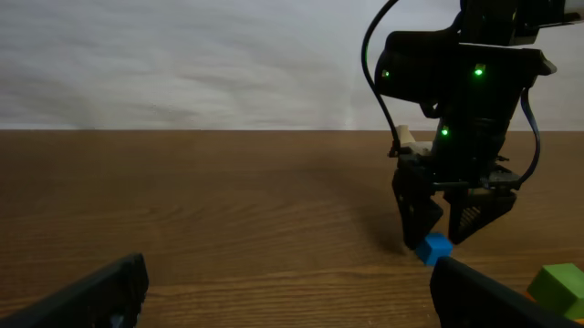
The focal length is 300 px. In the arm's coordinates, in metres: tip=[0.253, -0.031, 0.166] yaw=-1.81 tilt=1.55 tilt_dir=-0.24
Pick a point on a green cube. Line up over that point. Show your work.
Green cube: at (557, 280)
Where the gripper would land: below the picture
Offset right in the picture ≈ 0.229 m
Offset up in the picture ≈ 0.117 m
Picture right, in the arm's axes = (cos(yaw), sin(yaw)) = (cos(-1.81), sin(-1.81)) = (-0.237, -0.972)
Picture up, in the arm's axes = (-sin(yaw), cos(yaw)) = (0.972, -0.237)
Move = offset right · picture right + offset up · picture up = 0.229 · (-0.237, -0.972) + 0.117 · (0.972, -0.237) = (0.059, -0.250) m
Target = tip + move = (0.253, -0.031) + (0.059, -0.250) = (0.312, -0.281) m
Distance to move = √(0.059² + (-0.250)²) = 0.257 m
Lined up before moving (within 0.02 m)? 0.257 ≥ 0.02, so no
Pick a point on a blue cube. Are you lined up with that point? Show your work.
Blue cube: at (435, 248)
Where the gripper would land: below the picture
Offset right in the picture ≈ 0.166 m
Offset up in the picture ≈ 0.187 m
Picture right, in the arm's axes = (cos(yaw), sin(yaw)) = (cos(-1.81), sin(-1.81)) = (-0.237, -0.972)
Picture up, in the arm's axes = (-sin(yaw), cos(yaw)) = (0.972, -0.237)
Move = offset right · picture right + offset up · picture up = 0.166 · (-0.237, -0.972) + 0.187 · (0.972, -0.237) = (0.142, -0.206) m
Target = tip + move = (0.253, -0.031) + (0.142, -0.206) = (0.395, -0.237) m
Distance to move = √(0.142² + (-0.206)²) = 0.250 m
Lined up (within 0.02 m)? 0.250 ≥ 0.02, so no
